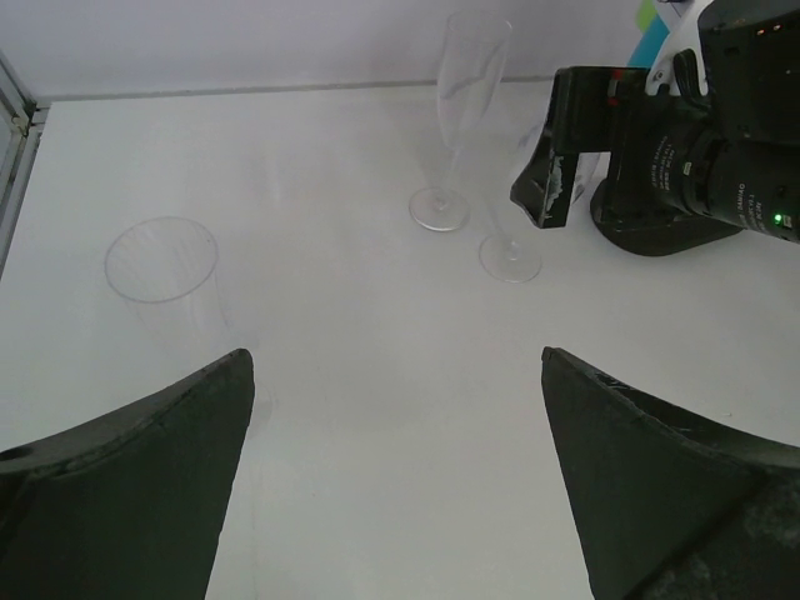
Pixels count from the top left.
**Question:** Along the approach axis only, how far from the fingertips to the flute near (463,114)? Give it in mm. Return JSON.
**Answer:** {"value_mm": 320}

